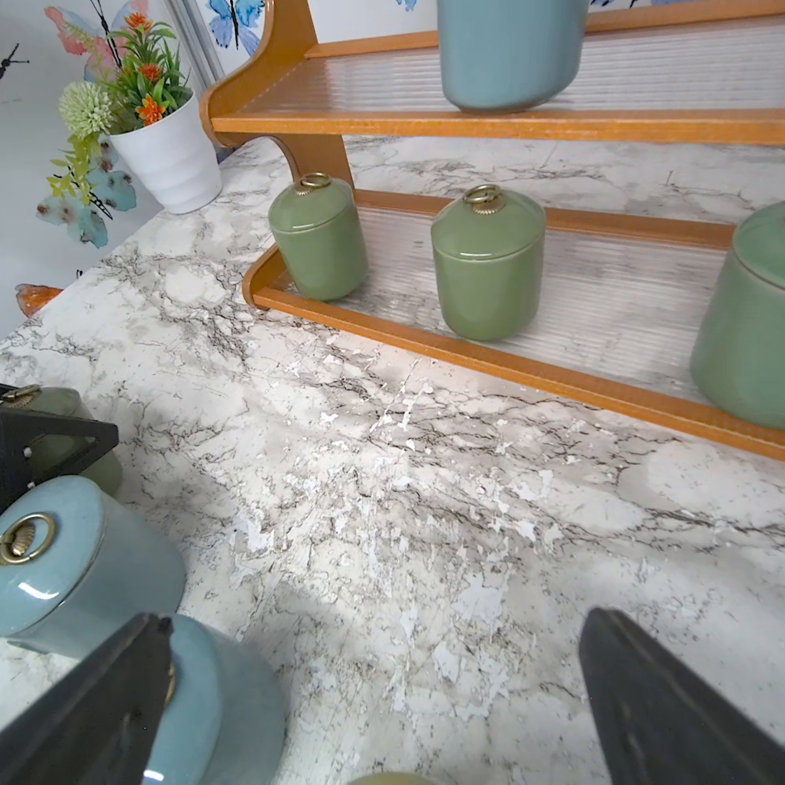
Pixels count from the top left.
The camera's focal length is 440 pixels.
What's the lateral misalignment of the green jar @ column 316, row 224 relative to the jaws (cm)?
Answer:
5 cm left
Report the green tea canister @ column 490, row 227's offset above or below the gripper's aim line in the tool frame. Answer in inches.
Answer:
2 in up
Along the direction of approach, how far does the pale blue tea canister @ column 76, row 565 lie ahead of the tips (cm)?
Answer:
10 cm
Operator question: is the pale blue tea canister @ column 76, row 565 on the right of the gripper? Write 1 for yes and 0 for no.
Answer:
0
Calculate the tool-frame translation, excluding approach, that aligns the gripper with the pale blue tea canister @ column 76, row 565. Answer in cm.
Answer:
15 cm left, then 8 cm down
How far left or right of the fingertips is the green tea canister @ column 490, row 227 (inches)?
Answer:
3 in right
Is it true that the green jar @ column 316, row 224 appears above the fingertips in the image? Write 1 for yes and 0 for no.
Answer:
1
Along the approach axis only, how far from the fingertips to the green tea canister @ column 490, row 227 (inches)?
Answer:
9 in
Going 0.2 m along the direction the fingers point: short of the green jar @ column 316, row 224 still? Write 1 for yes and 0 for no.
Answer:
1
